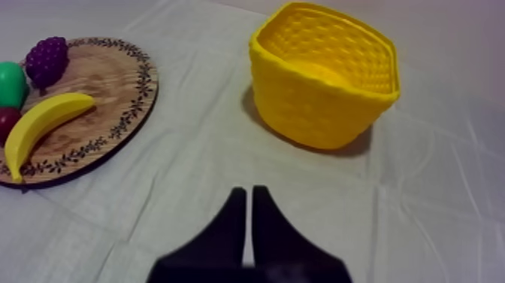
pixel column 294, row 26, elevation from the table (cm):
7.0
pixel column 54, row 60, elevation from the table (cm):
3.5
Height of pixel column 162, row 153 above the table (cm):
0.0
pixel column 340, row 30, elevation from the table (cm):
8.0
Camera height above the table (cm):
26.4
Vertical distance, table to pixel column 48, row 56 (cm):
4.4
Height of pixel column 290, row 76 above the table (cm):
10.2
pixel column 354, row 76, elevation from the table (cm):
2.0
